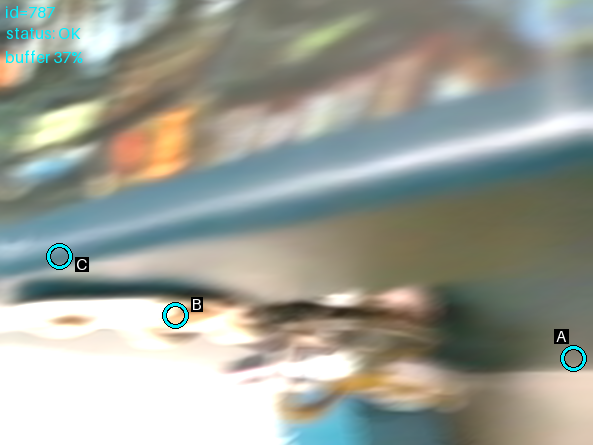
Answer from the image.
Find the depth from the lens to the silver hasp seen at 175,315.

0.071 m

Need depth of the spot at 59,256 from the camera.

0.063 m

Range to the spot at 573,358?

0.092 m

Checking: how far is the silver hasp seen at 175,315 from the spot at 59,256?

0.012 m

